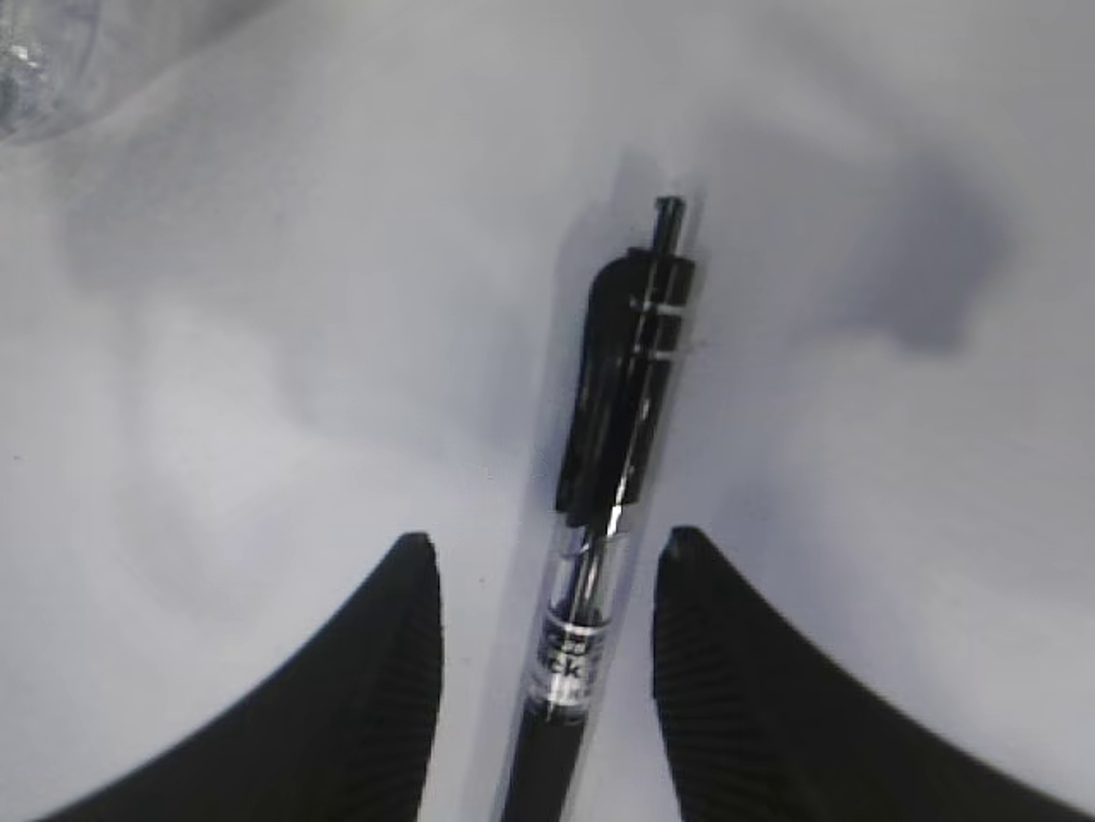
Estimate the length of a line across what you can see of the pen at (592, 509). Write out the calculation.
Physical size ≈ 1.3 cm
Endpoints: (556, 502), (632, 518)
Apparent size = sqrt((632 - 556)^2 + (518 - 502)^2) = 78 px
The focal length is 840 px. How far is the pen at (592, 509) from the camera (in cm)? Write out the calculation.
Distance = focal length * physical size / apparent size = 840 * 1.3 / 78 = 14.0 cm
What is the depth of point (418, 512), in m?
0.156
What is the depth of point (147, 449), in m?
0.161
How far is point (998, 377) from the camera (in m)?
0.138
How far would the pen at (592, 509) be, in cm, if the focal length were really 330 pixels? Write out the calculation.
Distance = focal length * physical size / apparent size = 330 * 1.3 / 78 = 5.5 cm
